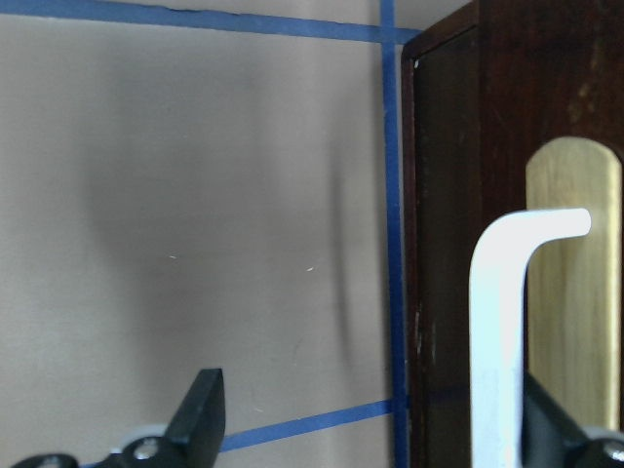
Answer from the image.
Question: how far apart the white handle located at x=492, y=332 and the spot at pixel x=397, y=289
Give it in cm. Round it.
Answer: That's roughly 17 cm.

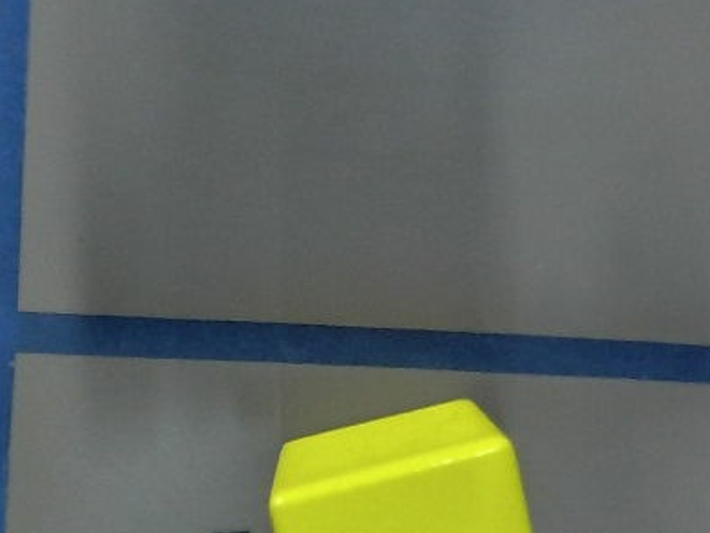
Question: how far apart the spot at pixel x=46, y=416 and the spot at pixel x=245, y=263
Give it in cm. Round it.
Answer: That's roughly 6 cm.

